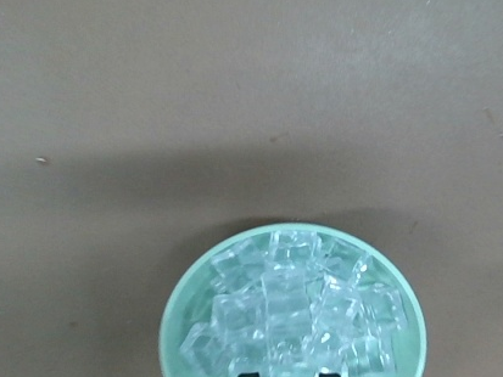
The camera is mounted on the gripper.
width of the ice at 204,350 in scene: 1 inch
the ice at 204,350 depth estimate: 10 inches
